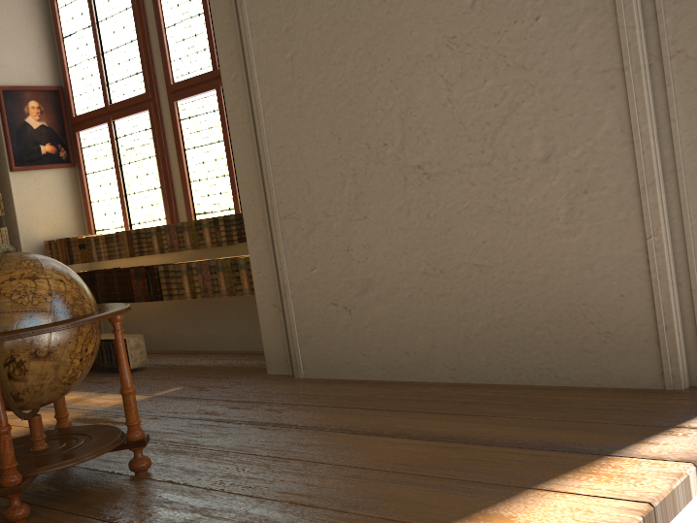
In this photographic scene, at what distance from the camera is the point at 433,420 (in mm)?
5239

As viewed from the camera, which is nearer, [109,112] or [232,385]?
[232,385]

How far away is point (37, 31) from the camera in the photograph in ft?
33.8

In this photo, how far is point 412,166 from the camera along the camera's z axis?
6130 millimetres

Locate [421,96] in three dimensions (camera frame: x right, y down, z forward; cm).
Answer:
(51, -115, 599)

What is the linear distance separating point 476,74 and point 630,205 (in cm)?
134

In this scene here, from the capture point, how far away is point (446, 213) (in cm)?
601

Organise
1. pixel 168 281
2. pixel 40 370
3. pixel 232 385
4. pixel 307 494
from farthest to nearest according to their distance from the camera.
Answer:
pixel 168 281
pixel 232 385
pixel 40 370
pixel 307 494

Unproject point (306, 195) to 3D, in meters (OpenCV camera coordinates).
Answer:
(-0.34, -0.52, 6.82)

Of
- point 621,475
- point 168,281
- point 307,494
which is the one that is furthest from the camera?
point 168,281

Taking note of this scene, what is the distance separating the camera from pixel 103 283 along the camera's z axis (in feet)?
30.9

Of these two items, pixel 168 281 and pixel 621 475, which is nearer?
pixel 621 475

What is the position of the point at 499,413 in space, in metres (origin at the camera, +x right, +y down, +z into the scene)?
(0.90, 0.91, 5.18)

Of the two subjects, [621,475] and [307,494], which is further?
[307,494]

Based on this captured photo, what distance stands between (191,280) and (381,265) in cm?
270

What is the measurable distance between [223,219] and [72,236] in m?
3.31

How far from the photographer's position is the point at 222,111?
861 cm

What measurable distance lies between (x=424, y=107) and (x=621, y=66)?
1.41 metres

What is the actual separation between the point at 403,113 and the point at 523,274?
56.4 inches

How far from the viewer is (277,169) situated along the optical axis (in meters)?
6.99

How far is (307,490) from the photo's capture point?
14.1ft

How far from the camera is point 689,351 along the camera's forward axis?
16.9 feet

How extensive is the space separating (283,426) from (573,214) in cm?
229
